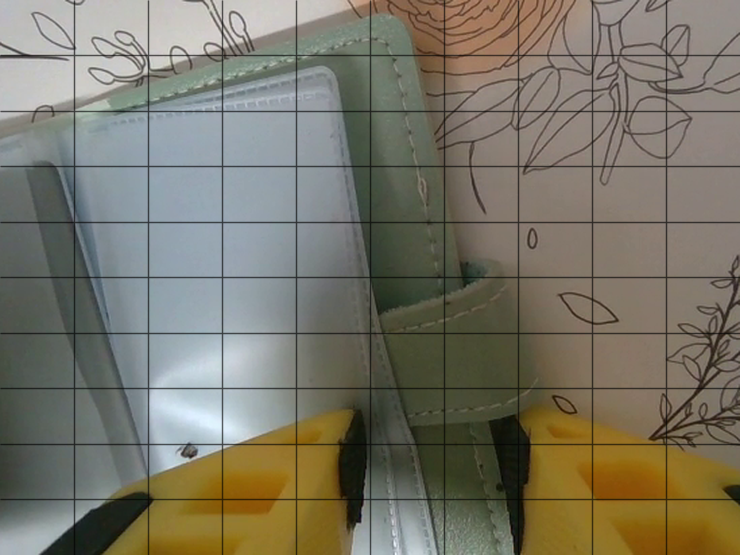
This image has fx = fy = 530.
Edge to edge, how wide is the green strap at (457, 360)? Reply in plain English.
Looks like 2.2 cm.

